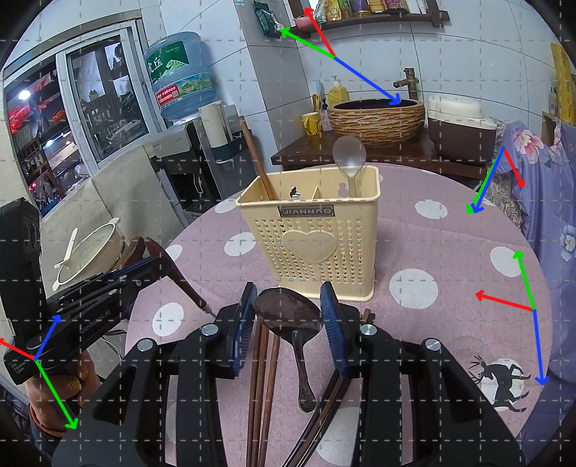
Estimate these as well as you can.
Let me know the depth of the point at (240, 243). 432 millimetres or so.
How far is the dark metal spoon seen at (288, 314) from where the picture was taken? Close to 108 millimetres.
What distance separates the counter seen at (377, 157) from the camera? Its depth is about 621 millimetres.
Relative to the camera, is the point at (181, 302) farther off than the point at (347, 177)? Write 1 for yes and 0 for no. 1
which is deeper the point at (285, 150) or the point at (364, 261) Probably the point at (285, 150).
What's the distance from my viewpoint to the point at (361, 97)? The point at (361, 97) sits about 902 millimetres away.
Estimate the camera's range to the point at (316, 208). 193 millimetres.
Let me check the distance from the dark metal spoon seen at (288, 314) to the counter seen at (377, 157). They're about 646 millimetres apart.
